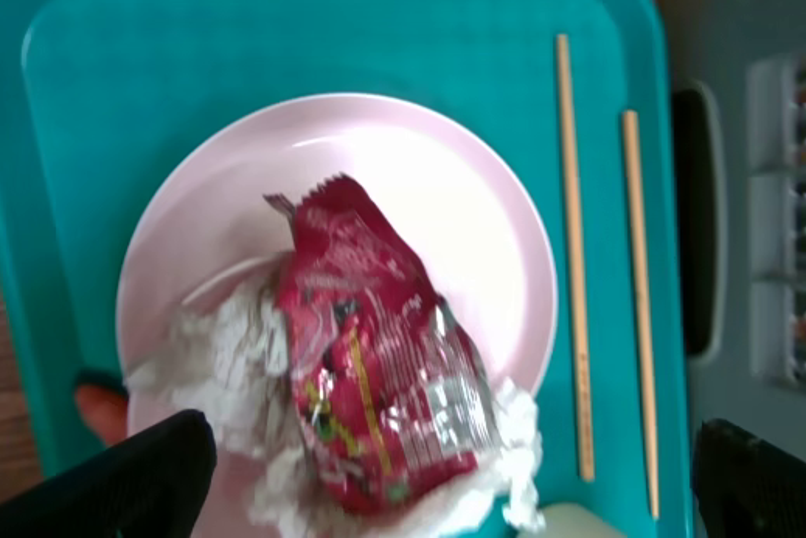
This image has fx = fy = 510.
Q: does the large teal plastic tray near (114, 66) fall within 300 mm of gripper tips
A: yep
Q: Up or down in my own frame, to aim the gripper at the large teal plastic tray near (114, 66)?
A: up
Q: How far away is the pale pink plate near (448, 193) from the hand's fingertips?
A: about 156 mm
